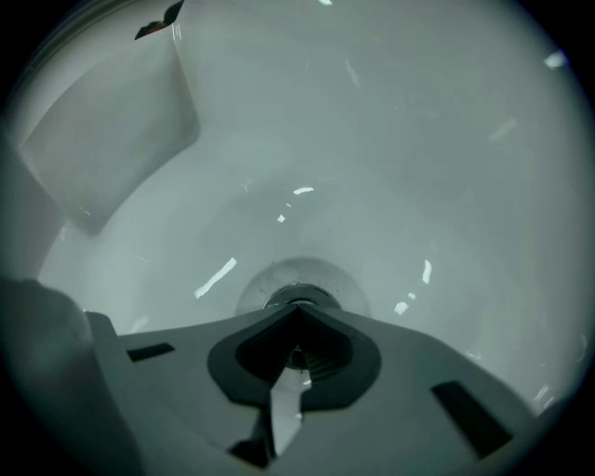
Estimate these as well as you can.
Report the depth value at the point at x=177, y=189. Use cm. Return JSON.
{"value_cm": 24.8}

What depth does the camera see the point at x=343, y=241 at, in cm? Return JSON.
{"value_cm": 21.4}

is the point at x=349, y=201 closer than 13 centimeters to the camera
Return JSON.
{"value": false}

At what distance from the camera does the point at x=178, y=271 appear, in cm? Return JSON.
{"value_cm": 22.3}

